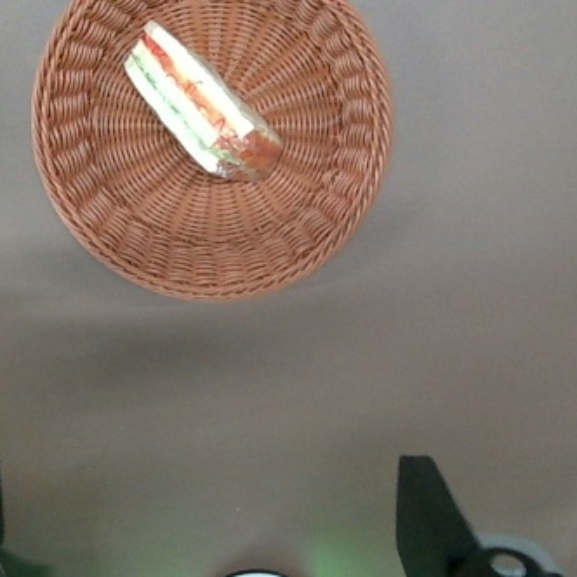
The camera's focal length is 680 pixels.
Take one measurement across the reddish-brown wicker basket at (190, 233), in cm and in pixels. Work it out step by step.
True span ~ 28.9 cm
Edges: (33, 117), (391, 117)
Apparent span = 391 - 33 = 358 px
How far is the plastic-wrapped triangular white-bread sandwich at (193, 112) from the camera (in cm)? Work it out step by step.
True span ~ 5.3 cm
Edges: (174, 133), (224, 82)
Apparent span = sqrt((224 - 174)**2 + (133 - 82)**2) = 71 px
Depth = focal length * true span / apparent span = 680 * 5.3 / 71 = 50.8 cm
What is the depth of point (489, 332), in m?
0.664
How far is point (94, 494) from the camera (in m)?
0.692
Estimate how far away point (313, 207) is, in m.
0.601
